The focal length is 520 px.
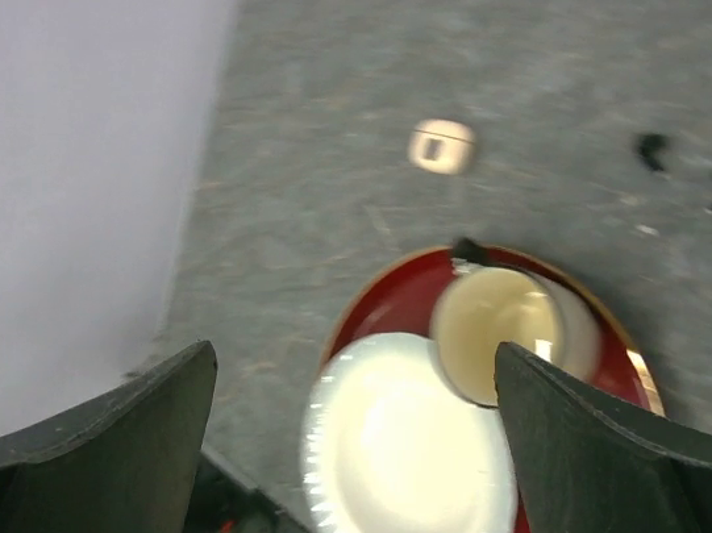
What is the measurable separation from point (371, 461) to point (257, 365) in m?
0.206

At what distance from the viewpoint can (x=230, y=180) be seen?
2.258 ft

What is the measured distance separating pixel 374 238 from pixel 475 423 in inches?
8.15

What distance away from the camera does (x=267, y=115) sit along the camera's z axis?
65.3 centimetres

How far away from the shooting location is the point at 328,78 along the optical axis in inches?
23.06

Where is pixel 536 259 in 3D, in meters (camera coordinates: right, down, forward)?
(0.129, -0.005, 0.367)

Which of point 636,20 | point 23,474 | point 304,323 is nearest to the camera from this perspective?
point 23,474

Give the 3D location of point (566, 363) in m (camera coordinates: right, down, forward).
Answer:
(0.119, 0.055, 0.288)

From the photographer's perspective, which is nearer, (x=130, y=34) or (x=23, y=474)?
(x=23, y=474)

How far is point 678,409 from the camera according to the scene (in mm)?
317

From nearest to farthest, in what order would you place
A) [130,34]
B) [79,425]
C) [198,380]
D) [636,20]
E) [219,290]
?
[79,425], [198,380], [636,20], [219,290], [130,34]

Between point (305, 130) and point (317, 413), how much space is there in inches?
12.61

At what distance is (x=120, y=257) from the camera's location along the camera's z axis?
0.775 metres

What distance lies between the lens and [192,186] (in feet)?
2.472

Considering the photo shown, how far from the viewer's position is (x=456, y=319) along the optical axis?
1.143ft

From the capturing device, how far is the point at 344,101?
0.562 meters

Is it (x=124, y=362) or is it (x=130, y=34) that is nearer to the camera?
(x=130, y=34)

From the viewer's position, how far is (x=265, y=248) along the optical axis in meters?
0.619

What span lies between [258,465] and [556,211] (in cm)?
41.7

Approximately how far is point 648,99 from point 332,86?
0.331 m

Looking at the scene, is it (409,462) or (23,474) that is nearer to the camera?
(23,474)

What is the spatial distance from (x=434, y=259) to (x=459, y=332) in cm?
10.1

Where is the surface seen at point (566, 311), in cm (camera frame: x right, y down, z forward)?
(12.3, 2.6, 29.8)
